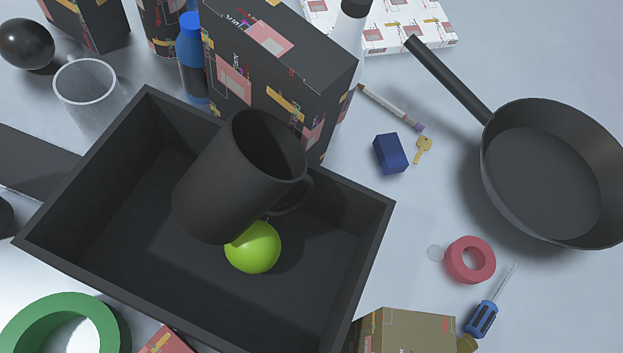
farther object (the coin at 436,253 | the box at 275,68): The coin
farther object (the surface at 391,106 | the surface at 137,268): The surface at 391,106
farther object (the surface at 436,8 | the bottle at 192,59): The surface at 436,8
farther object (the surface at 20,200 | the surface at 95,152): The surface at 20,200
